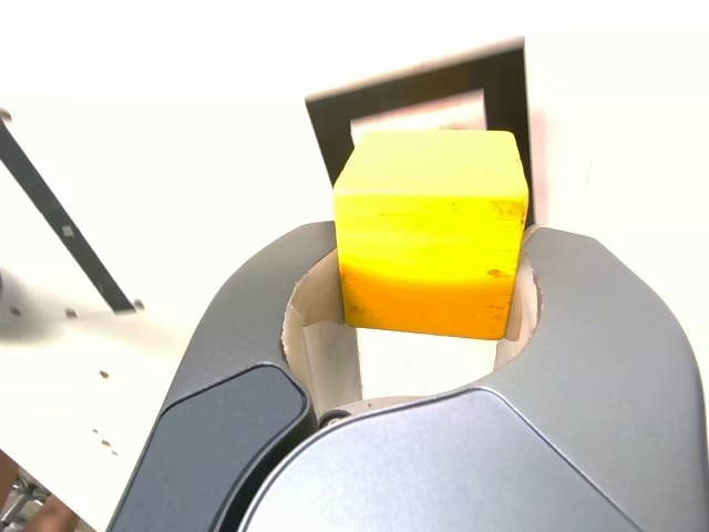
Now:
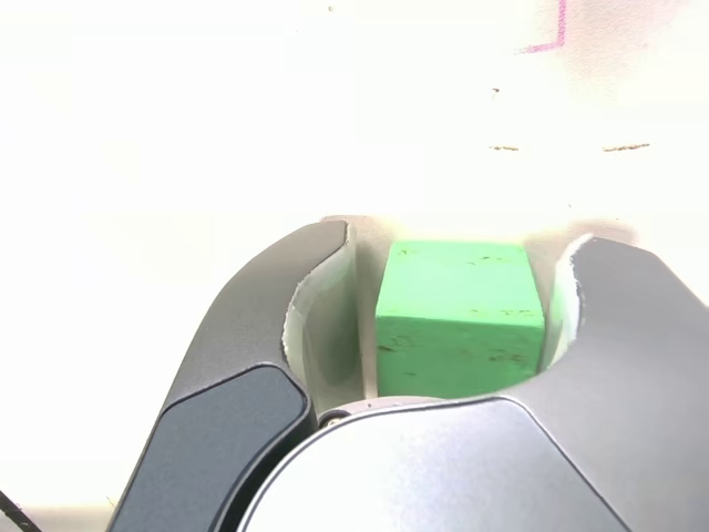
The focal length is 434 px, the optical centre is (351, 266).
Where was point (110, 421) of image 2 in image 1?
out of view
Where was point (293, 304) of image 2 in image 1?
moved
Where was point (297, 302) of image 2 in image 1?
moved
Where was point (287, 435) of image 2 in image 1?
on the gripper
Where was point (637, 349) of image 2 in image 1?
out of view
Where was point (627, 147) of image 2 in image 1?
out of view
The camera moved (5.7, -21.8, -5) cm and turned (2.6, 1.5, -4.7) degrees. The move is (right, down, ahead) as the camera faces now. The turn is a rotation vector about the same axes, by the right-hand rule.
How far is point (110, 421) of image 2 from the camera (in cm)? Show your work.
Match in image 1: out of view, so can't triangulate
Depth ≈ 22.9 cm
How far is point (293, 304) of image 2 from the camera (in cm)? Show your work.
Match in image 1: it moved, so can't triangulate
Depth ≈ 8.6 cm
